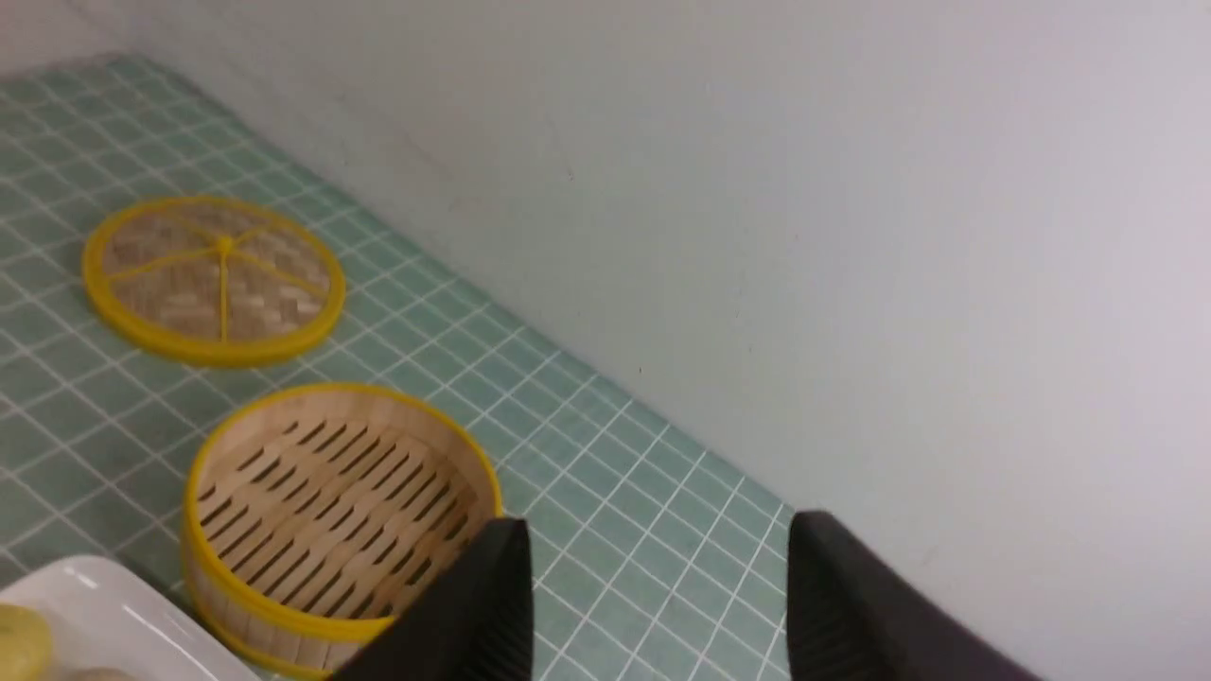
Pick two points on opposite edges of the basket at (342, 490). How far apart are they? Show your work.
Real span ≈ 23.1 cm
Edges: (207, 622), (426, 405)
Apparent span = √((426 − 207)² + (622 − 405)²) = 308 px
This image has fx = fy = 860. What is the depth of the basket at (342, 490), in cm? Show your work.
Distance = focal length × real span ÷ apparent span = 860 × 23.1 ÷ 308 = 64.5 cm
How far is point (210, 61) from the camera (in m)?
1.014
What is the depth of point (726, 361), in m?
0.849
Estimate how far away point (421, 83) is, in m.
0.864
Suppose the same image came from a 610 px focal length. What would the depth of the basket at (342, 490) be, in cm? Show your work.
Distance = focal length × real span ÷ apparent span = 610 × 23.1 ÷ 308 = 45.8 cm
